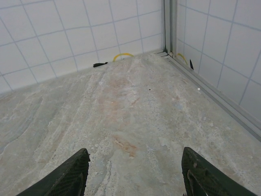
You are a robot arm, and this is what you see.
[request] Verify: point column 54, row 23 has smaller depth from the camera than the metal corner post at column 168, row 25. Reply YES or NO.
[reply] YES
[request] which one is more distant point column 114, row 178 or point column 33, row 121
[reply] point column 33, row 121
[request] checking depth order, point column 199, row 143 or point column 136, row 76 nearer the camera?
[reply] point column 199, row 143
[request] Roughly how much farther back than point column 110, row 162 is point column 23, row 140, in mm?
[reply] roughly 60 millimeters
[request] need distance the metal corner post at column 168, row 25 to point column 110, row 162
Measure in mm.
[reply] roughly 437 millimeters
